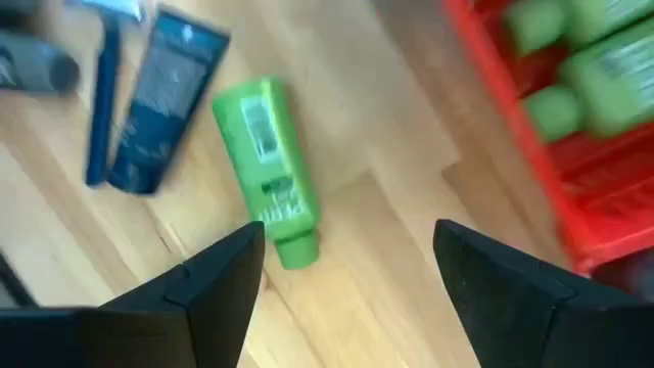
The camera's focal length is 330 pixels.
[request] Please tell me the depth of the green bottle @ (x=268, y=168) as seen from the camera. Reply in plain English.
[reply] From the viewpoint of this photo, the green bottle @ (x=268, y=168) is 16.5 cm away.
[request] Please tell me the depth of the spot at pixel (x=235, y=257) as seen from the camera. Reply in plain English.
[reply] From the viewpoint of this photo, the spot at pixel (x=235, y=257) is 8.0 cm away.
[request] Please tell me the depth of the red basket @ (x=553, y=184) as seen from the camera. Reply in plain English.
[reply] From the viewpoint of this photo, the red basket @ (x=553, y=184) is 11.3 cm away.
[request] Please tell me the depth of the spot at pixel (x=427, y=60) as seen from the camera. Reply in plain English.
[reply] From the viewpoint of this photo, the spot at pixel (x=427, y=60) is 16.5 cm away.
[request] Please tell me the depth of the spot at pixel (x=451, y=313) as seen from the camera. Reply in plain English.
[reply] From the viewpoint of this photo, the spot at pixel (x=451, y=313) is 18.7 cm away.
